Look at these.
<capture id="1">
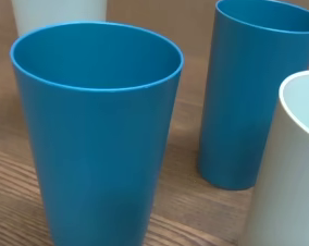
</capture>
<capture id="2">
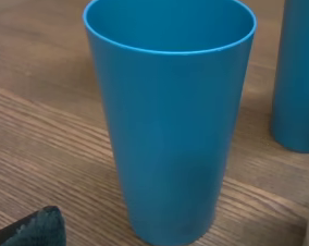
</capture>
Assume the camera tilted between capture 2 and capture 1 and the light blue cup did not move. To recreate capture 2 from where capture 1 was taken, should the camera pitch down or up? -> Down.
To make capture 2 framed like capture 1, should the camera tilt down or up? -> Up.
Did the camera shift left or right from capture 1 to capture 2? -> Left.
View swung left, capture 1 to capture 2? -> Yes.
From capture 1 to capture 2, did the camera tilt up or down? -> Down.
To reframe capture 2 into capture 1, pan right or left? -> Right.
